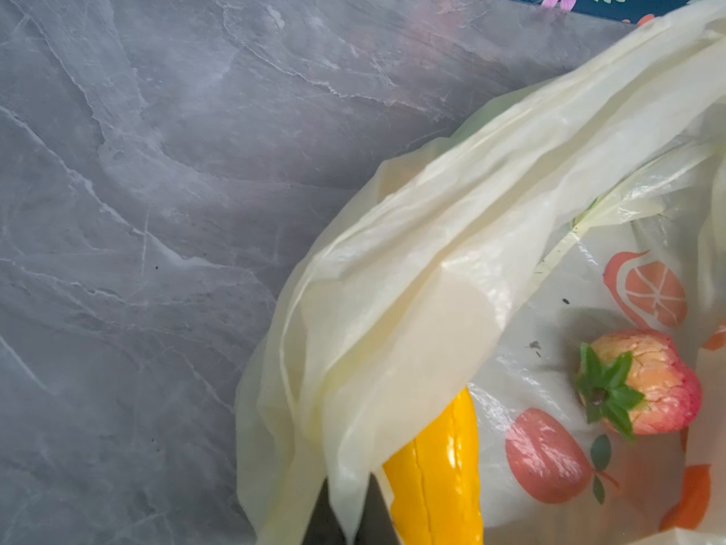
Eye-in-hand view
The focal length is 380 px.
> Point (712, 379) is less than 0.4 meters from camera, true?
Yes
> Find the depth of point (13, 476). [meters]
Its depth is about 0.144 meters.
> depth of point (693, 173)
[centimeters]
The camera is 24.5 centimeters from point (693, 173).
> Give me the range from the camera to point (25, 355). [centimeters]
I'd say 16.2 centimeters.
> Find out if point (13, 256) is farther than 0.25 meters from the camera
No
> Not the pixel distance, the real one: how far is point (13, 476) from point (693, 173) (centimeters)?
My estimate is 38.6 centimeters.
